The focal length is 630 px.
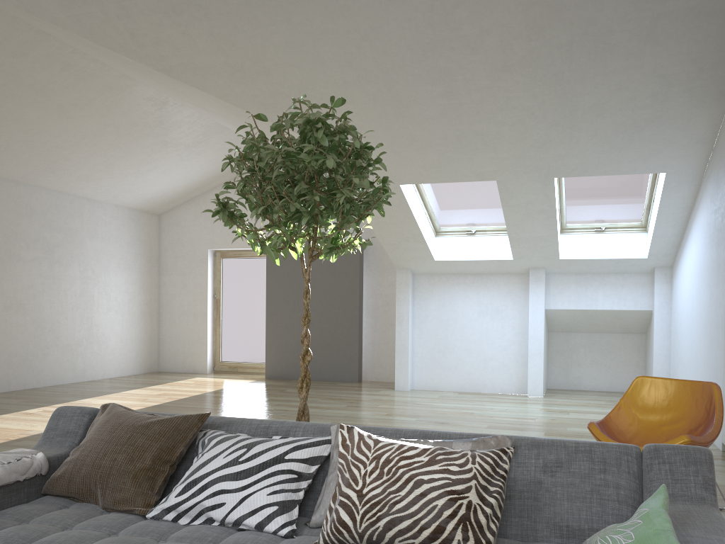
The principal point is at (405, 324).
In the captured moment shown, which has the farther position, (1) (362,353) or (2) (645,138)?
(1) (362,353)

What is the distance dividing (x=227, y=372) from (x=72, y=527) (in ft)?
30.2

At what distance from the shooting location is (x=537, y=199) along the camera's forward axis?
6778 mm

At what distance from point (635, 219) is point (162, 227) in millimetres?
7892

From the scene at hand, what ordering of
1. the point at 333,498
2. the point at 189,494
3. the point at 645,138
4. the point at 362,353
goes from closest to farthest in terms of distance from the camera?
the point at 333,498
the point at 189,494
the point at 645,138
the point at 362,353

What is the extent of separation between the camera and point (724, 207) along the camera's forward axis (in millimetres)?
5193

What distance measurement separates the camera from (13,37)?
19.1 feet

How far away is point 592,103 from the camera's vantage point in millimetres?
5291

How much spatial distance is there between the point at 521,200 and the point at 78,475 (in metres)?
5.52

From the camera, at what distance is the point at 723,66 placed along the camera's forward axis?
4.76m

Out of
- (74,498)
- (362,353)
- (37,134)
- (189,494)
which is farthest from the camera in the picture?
(362,353)

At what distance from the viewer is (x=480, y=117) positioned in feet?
18.5

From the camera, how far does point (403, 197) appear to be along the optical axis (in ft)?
23.2

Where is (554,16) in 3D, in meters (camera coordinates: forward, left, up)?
(4.50, -1.07, 2.20)

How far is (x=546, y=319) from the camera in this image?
8.82 meters

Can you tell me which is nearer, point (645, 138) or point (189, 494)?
point (189, 494)

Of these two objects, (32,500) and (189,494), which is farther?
(32,500)

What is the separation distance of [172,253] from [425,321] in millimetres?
5001

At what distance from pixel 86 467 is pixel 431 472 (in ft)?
4.23

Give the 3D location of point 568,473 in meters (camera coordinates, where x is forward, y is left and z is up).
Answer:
(2.01, -0.52, -0.48)

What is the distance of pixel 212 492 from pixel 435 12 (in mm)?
3899

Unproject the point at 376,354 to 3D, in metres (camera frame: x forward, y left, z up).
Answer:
(10.04, 0.47, -0.48)

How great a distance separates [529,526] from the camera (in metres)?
1.96
